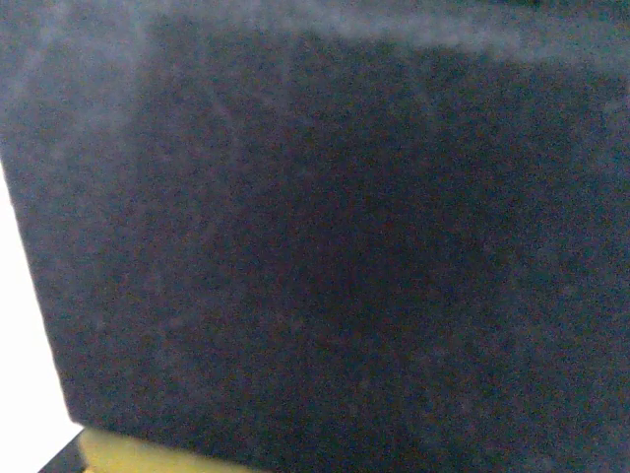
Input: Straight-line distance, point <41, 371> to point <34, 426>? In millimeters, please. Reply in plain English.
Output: A straight line from point <41, 371> to point <34, 426> would be 30mm long.
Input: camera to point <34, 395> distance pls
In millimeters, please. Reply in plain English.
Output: The image puts point <34, 395> at a depth of 232mm.
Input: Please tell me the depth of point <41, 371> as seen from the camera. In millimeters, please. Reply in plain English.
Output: Along the camera's viewing axis, point <41, 371> is 237mm out.
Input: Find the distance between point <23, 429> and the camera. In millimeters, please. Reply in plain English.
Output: The distance from the camera to point <23, 429> comes out to 224mm.
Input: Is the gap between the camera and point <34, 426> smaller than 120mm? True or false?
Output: false
